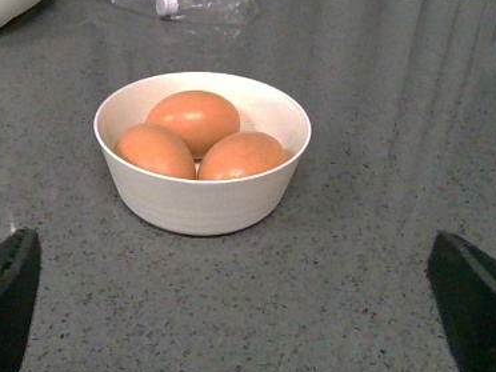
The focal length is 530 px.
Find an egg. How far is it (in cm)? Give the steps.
Location: (239, 155)
Edges: (202, 160), (282, 148)
Span in pixels = sqrt((282 - 202)**2 + (160 - 148)**2) = 81 px
Physical span ~ 4.2 cm
Depth = focal length * physical span / span in pixels = 530 * 4.2 / 81 = 27.5 cm
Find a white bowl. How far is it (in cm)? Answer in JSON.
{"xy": [203, 208], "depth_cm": 25.5}
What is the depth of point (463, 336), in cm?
8.9
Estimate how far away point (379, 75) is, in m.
0.457
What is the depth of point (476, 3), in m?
0.632
